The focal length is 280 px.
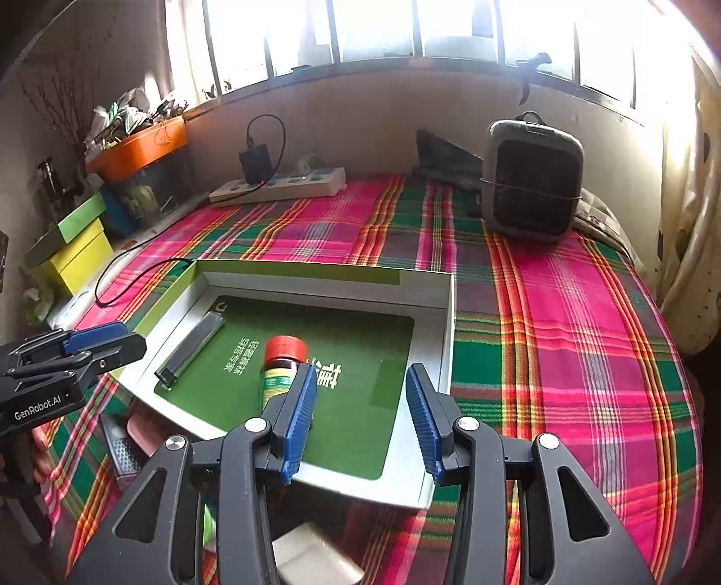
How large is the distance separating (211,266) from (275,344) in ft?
0.466

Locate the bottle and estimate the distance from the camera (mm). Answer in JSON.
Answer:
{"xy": [280, 369], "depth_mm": 146}

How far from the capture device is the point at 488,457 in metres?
0.060

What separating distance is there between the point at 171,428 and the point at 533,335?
0.265 m

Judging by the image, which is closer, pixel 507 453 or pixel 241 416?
pixel 507 453

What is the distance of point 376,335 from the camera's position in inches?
7.73

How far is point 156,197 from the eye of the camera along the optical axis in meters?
0.463

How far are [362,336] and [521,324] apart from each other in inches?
4.84

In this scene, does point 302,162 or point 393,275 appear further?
point 302,162

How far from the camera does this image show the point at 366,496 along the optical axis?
3.67 inches

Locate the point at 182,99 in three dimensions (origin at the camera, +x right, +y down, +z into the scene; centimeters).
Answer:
(-39.6, -45.7, 40.0)

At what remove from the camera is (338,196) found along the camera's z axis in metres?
0.401

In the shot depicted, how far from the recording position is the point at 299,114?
0.419 m

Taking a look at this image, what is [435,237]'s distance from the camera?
0.290 m

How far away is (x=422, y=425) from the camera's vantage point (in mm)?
85

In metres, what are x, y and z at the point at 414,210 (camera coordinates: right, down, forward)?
(0.073, -0.120, 0.344)

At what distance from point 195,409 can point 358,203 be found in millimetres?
322

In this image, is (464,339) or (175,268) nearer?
(464,339)
